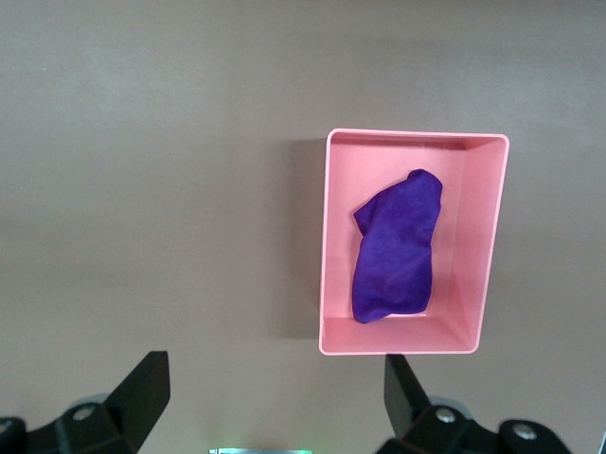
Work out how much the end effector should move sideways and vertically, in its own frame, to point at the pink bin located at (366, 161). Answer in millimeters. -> right: 110 mm and up: 116 mm
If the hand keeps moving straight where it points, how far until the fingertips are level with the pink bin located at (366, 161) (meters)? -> 0.420 m
